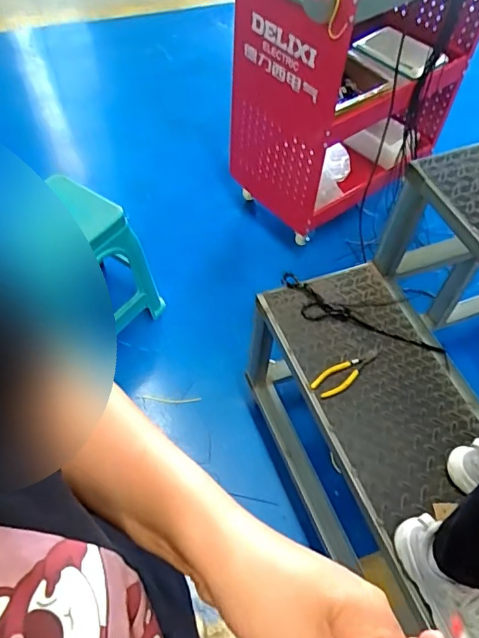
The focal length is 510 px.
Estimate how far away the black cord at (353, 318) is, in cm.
110.5
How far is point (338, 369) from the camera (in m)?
1.034
